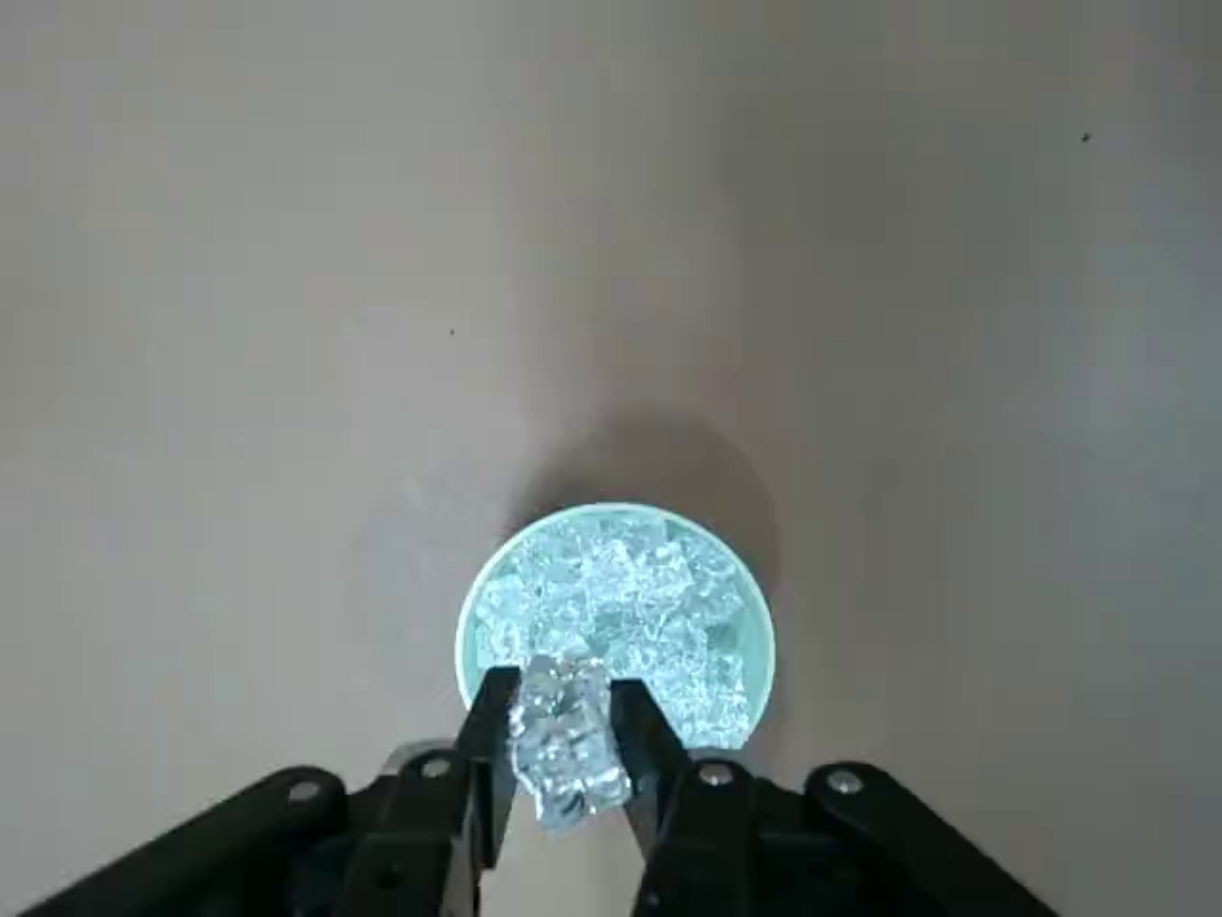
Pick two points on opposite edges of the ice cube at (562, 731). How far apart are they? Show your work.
Actual size: about 3.0 cm
Endpoints: (547, 656), (580, 819)
Apparent size = sqrt((580 - 547)^2 + (819 - 656)^2) = 166 px
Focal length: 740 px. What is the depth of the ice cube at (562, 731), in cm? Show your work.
Depth = focal length * actual size / apparent size = 740 * 3.0 / 166 = 13.4 cm
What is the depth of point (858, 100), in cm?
32.7
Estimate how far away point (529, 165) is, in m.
0.331
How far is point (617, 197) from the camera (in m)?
0.334
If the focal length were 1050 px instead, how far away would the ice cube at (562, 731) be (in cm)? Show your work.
Depth = focal length * actual size / apparent size = 1050 * 3.0 / 166 = 19.0 cm
